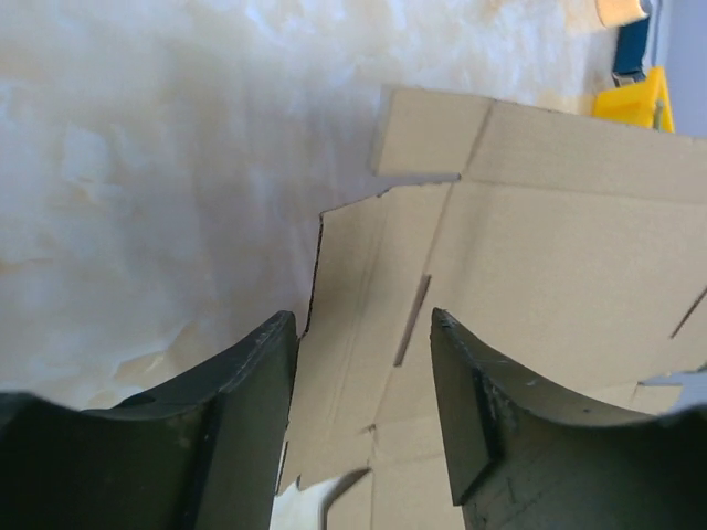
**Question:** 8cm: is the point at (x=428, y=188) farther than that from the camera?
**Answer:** Yes.

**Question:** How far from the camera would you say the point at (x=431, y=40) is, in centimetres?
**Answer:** 25.8cm.

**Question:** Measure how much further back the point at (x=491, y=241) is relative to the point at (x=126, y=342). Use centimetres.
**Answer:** 3.5cm.

